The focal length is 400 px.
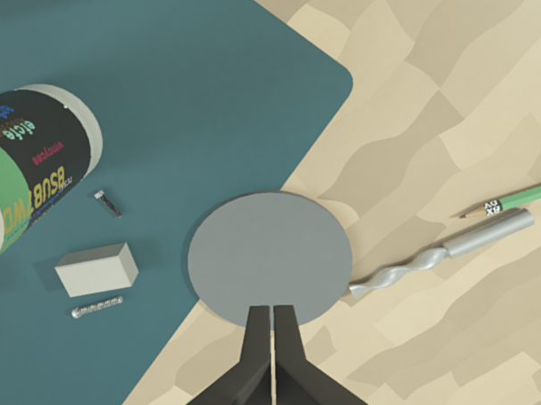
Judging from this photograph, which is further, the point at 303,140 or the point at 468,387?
the point at 468,387

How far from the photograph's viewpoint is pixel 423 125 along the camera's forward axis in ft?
0.675

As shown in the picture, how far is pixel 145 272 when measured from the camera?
24.3cm

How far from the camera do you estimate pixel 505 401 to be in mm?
295

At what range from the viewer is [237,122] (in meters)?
0.204

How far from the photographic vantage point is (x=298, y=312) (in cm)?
25.2

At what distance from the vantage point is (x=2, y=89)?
0.645 ft

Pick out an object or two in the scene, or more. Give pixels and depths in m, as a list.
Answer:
- coaster (270,256): 0.234 m
- bolt (107,203): 0.219 m
- block (97,269): 0.223 m
- pencil (513,200): 0.217 m

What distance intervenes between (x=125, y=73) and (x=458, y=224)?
0.195m

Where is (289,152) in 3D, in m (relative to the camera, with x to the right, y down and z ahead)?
(0.010, -0.026, 0.211)

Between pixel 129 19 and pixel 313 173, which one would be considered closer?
pixel 129 19

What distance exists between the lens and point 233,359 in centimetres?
27.5

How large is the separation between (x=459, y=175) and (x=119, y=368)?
249 millimetres

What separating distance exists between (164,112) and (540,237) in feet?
0.728

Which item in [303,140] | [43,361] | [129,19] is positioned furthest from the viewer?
[43,361]

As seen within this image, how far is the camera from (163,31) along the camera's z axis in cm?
18.6

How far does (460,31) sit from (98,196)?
197mm

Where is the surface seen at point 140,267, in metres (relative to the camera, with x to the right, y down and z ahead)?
(-0.077, 0.039, 0.241)
